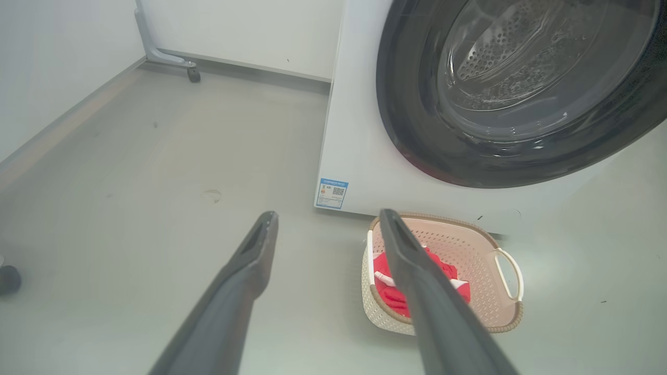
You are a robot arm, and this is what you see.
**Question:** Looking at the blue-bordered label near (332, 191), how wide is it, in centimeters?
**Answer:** 6.5 centimeters

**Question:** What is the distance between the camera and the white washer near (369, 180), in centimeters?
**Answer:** 60.3 centimeters

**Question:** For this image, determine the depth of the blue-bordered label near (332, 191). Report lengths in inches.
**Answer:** 25.4 inches

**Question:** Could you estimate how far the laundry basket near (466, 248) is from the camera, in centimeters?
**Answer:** 61.1 centimeters

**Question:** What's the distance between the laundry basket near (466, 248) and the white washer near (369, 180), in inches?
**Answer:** 11.3 inches

